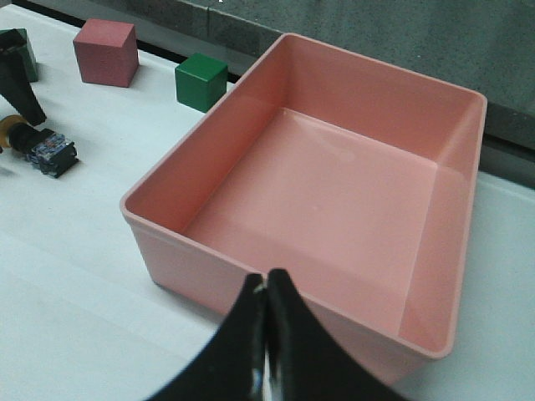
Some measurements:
<question>Does a 6 cm opening suffice to grasp the pink cube @ <104, 43> across its width?
[1] Yes [2] No</question>
<answer>[2] No</answer>
<question>Need depth of the green cube @ <201, 75> from the camera.
[1] 11.4 cm [2] 50.3 cm [3] 105.7 cm [4] 24.0 cm</question>
<answer>[2] 50.3 cm</answer>
<question>How far is it from the pink cube @ <104, 43> over to the green cube @ <201, 75>?
[1] 17.3 cm [2] 6.3 cm [3] 12.4 cm [4] 8.8 cm</question>
<answer>[3] 12.4 cm</answer>
